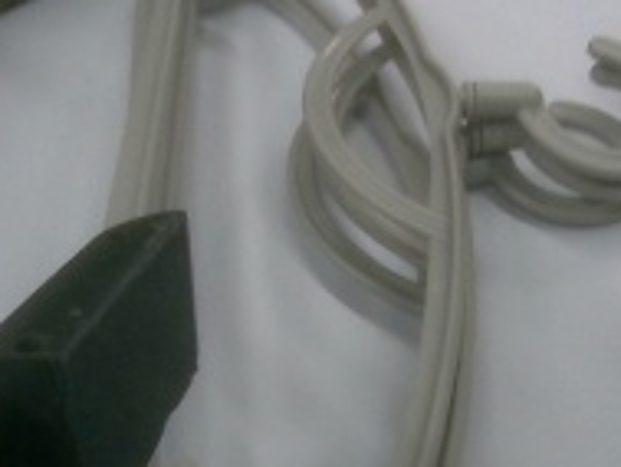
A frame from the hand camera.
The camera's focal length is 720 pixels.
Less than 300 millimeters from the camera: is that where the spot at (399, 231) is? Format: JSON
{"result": true}
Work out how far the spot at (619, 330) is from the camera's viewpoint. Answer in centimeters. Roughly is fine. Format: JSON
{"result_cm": 21}
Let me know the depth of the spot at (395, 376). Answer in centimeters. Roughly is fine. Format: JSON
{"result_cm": 21}
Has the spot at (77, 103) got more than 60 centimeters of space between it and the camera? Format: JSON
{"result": false}
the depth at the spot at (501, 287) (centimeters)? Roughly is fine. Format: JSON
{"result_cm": 23}
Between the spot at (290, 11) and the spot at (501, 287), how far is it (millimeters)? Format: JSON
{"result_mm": 186}
